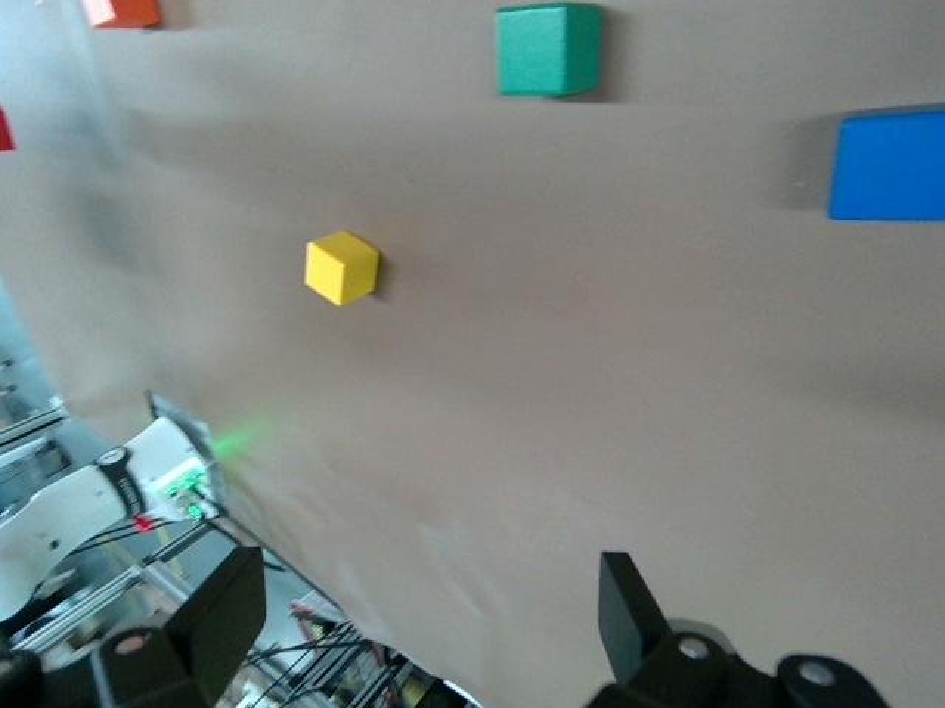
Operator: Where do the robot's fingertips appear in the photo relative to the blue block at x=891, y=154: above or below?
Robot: below
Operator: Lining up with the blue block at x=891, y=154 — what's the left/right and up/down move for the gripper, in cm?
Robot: 21.0 centimeters right, 14.3 centimeters up
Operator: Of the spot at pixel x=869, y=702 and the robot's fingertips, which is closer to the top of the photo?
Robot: the robot's fingertips
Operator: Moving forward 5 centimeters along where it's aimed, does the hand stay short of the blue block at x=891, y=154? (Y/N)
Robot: Y
